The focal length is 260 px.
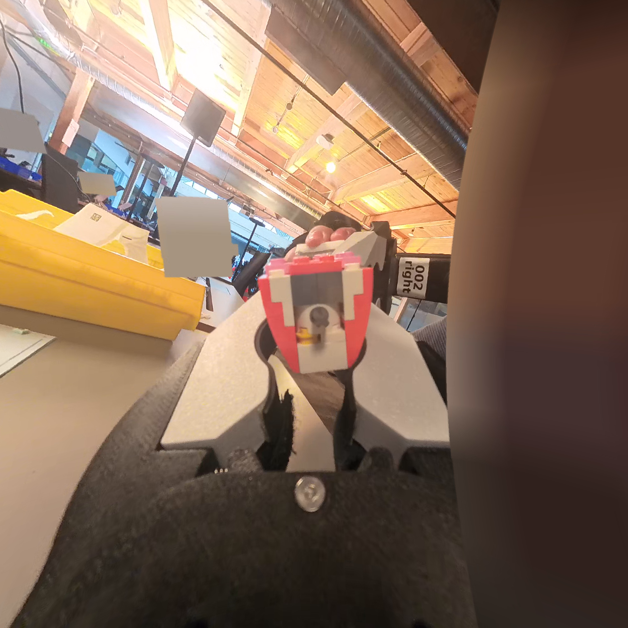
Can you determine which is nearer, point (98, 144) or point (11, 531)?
point (11, 531)

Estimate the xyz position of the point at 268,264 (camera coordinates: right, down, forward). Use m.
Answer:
(-0.015, -0.016, 0.084)

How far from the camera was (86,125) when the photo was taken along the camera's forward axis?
481.7cm

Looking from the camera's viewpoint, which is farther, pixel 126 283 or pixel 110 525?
pixel 126 283

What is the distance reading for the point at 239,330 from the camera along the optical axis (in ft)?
0.323

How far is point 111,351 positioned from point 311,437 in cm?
25.4

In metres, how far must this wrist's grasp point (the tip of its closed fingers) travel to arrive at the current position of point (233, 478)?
0.112

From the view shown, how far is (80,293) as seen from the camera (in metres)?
0.323

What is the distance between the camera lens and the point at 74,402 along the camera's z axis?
203 millimetres

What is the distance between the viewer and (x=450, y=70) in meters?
2.580

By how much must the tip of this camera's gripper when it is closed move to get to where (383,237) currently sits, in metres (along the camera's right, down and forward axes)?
(0.052, -0.042, 0.046)

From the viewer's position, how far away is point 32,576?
10.6 centimetres

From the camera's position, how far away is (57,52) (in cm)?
396.4

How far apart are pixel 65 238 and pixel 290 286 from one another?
35.0 cm

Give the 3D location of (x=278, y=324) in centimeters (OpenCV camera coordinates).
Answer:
(-1.2, 0.3, 8.6)

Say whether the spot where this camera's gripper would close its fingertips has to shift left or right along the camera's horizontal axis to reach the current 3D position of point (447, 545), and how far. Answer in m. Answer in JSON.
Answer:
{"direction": "right", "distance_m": 0.022}

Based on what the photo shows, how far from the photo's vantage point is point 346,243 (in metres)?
0.155

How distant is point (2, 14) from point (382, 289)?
7.498 metres

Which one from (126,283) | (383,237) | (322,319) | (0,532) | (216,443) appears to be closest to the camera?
(216,443)

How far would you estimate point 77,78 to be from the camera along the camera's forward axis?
4337 millimetres

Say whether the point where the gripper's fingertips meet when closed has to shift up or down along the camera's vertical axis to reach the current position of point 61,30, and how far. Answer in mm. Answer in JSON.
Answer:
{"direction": "up", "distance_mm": 4221}

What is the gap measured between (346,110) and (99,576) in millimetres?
4162

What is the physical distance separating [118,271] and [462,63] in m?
2.955

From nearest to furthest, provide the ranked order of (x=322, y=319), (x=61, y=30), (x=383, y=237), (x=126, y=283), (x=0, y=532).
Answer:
(x=322, y=319) < (x=0, y=532) < (x=383, y=237) < (x=126, y=283) < (x=61, y=30)

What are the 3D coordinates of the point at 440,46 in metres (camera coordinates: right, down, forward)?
(1.053, -2.228, 2.195)

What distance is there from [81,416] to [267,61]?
471.0 centimetres

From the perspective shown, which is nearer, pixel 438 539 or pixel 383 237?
pixel 438 539
